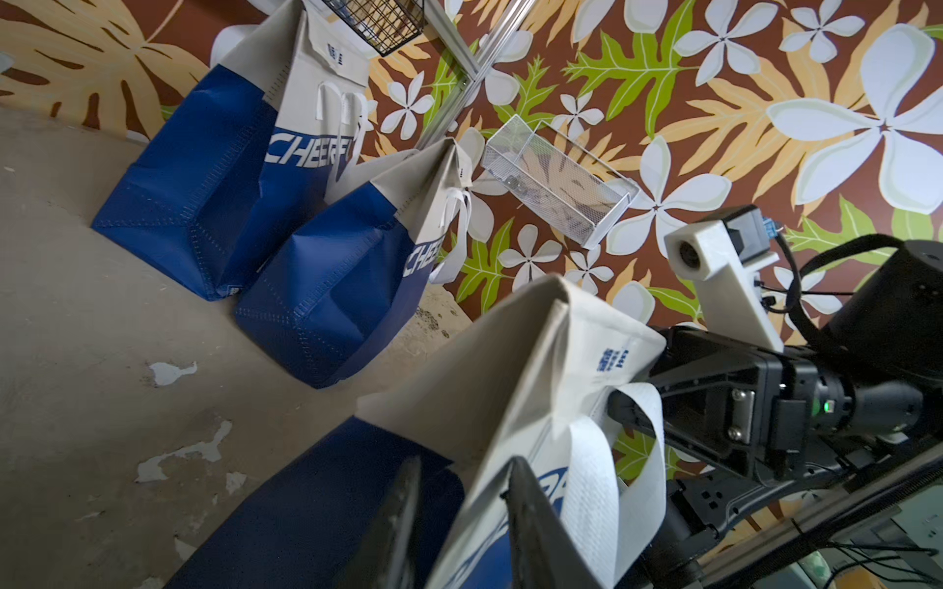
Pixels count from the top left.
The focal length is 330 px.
do i go right to grab the bag at pixel (224,185)? Write 1 for yes and 0 for no. 0
tcp to the white handle strap at pixel (443,273) along the approach axis, how far 31.0 centimeters.
How big is the sideways gap from the hand to the white handle strap at pixel (443,273), and which way? Left 3.0 centimeters.
Forward gap along the gripper's pointing direction between gripper tips and the bag at pixel (224,185)? 25.9 centimeters.
